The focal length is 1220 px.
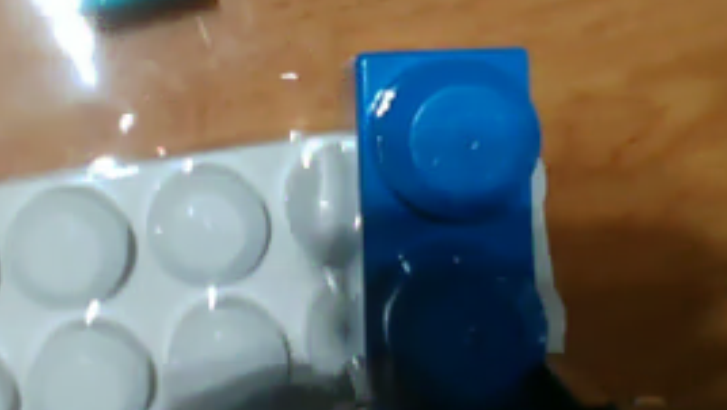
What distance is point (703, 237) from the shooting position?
12.83 inches

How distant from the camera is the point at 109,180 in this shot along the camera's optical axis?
277 millimetres

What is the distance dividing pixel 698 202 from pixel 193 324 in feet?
0.445

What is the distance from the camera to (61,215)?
266mm

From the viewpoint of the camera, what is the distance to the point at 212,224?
0.271 meters

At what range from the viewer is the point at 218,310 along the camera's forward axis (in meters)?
0.278

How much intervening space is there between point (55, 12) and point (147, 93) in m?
0.031

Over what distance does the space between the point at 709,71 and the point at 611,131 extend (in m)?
0.030

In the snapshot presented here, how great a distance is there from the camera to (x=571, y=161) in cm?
32.0

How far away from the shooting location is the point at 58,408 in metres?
0.272

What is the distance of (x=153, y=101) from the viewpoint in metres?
0.304

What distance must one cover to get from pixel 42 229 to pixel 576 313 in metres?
0.139

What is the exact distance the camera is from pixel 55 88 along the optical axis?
0.300 m

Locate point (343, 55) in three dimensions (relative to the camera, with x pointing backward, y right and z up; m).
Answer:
(-0.310, -0.005, 0.038)

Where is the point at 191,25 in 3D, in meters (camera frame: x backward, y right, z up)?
(-0.304, -0.043, 0.045)

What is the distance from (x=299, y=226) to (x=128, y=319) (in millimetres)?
45

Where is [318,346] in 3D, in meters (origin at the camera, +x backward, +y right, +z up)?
(-0.284, -0.010, -0.032)
